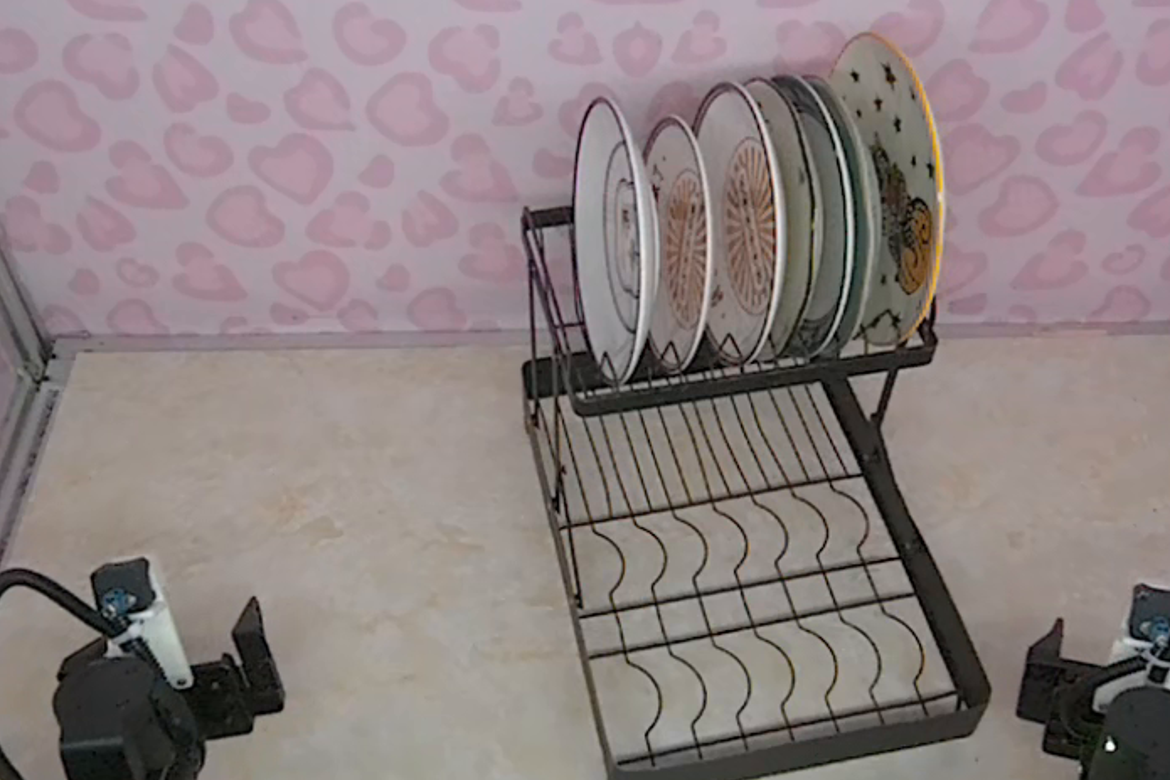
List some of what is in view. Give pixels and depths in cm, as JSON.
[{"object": "mint green flower plate", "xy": [837, 307], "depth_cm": 84.1}, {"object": "white plate black cloud outline", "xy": [603, 255], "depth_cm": 94.7}, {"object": "cream plum blossom plate", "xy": [792, 315], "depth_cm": 83.7}, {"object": "white plate dark green rim", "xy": [832, 304], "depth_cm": 84.0}, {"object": "white star cat plate", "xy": [911, 233], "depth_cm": 86.8}, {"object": "black wire dish rack", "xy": [760, 582], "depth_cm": 103.0}]
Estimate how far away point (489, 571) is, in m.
1.07
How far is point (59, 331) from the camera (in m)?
1.27
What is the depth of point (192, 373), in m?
1.22
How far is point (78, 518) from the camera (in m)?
1.12
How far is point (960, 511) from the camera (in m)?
1.10
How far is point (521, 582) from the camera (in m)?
1.05
